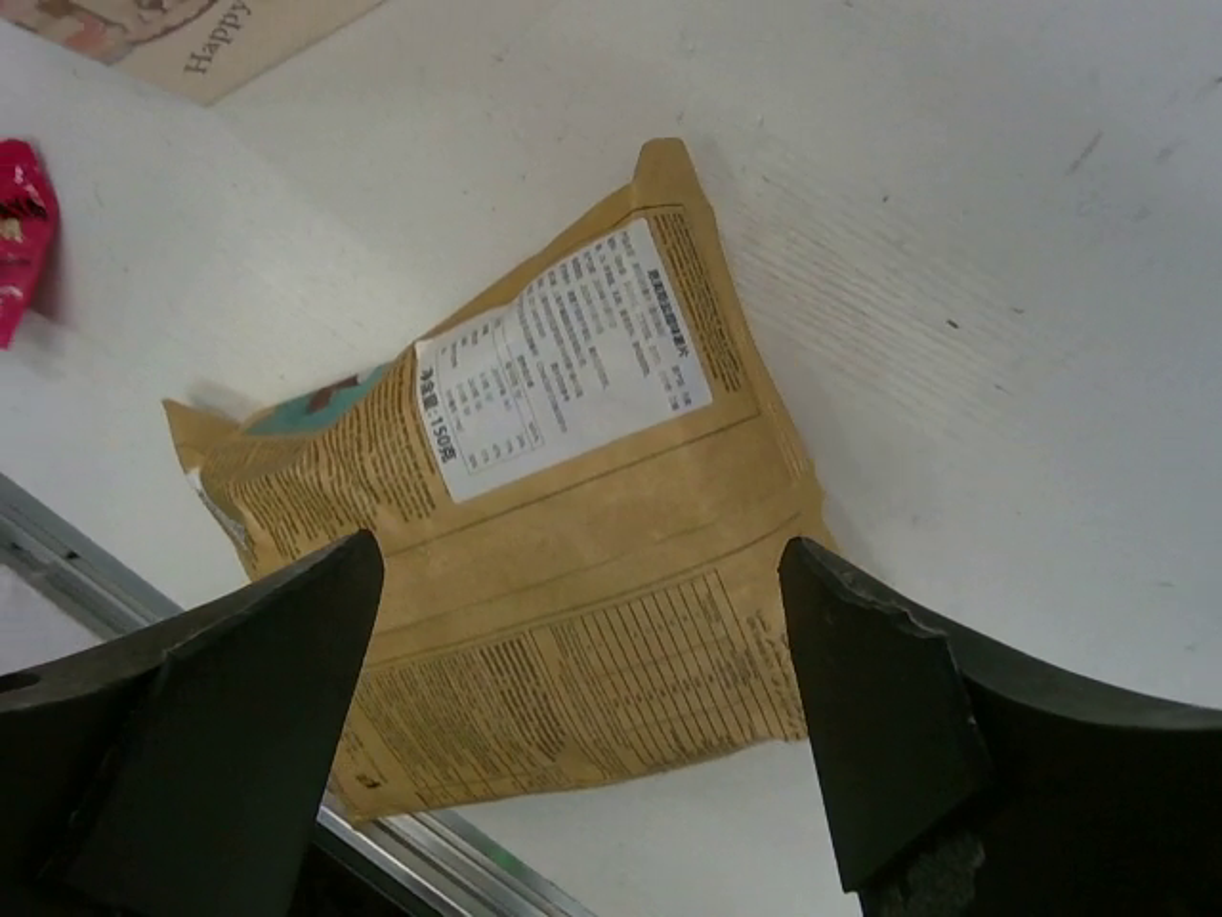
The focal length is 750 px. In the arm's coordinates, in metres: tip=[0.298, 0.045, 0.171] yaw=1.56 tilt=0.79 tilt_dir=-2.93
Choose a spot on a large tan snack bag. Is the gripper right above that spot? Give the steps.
Large tan snack bag: at (552, 535)
Where the gripper would land: (649, 493)
Offset right in the image ≈ -0.031 m
Offset up in the image ≈ -0.014 m
Image right, in the arm's axes = (cos(yaw), sin(yaw)) = (cos(1.56), sin(1.56)) = (0.011, 1.000)
Image up, in the arm's axes = (-sin(yaw), cos(yaw)) = (-1.000, 0.011)
Move = offset right * image right + offset up * image up = -0.031 * (0.011, 1.000) + (-0.014) * (-1.000, 0.011) = (0.014, -0.031) m
Goal = tip + move = (0.298, 0.045) + (0.014, -0.031) = (0.312, 0.014) m
Distance to move = sqrt(0.014^2 + (-0.031)^2) = 0.034 m
Lined up (within 0.02 m)? 0.034 >= 0.02, so no
